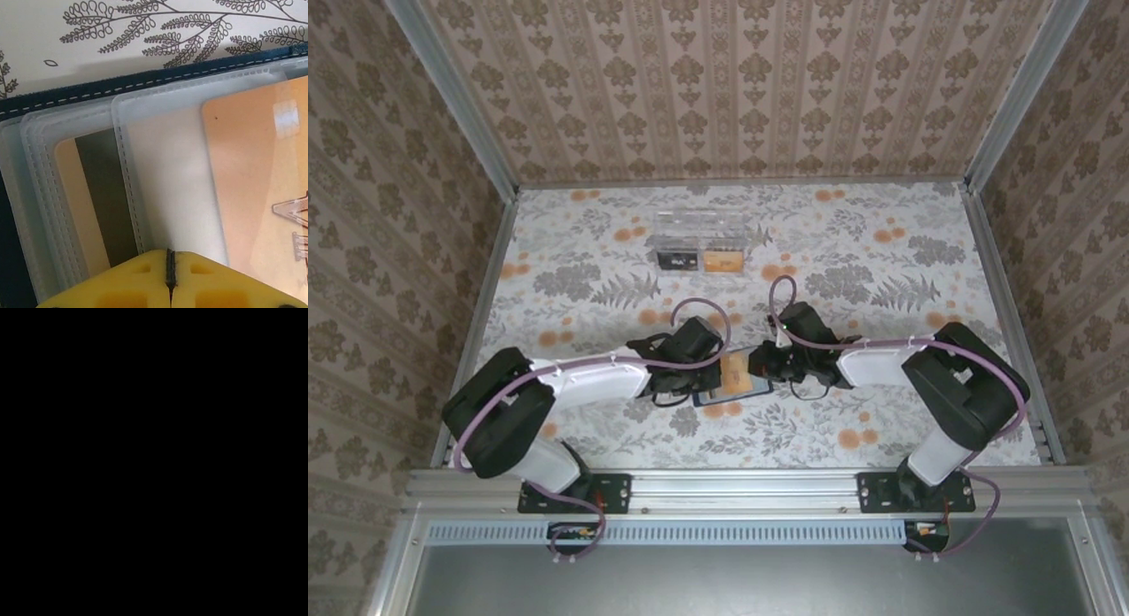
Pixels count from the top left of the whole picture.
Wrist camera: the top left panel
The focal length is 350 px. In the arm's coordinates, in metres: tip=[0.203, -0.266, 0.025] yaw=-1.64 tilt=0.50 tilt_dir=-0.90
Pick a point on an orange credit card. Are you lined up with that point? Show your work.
Orange credit card: pixel (284, 169)
Where the gripper would land: (152, 249)
Gap right in the image ≈ 0.036 m
Gap up in the image ≈ 0.025 m
Image right, in the arm's axes = (cos(yaw), sin(yaw)) = (cos(-1.64), sin(-1.64)) = (-0.069, -0.998)
Image up, in the arm's axes = (-sin(yaw), cos(yaw)) = (0.998, -0.069)
Move = gap right × image right + gap up × image up = 0.036 × (-0.069, -0.998) + 0.025 × (0.998, -0.069) = (0.022, -0.038) m
Goal = tip + move = (0.203, -0.266) + (0.022, -0.038) = (0.225, -0.304) m
Distance to move = √(0.022² + (-0.038)²) = 0.044 m
Lined up (within 0.02 m)? 0.044 ≥ 0.02, so no
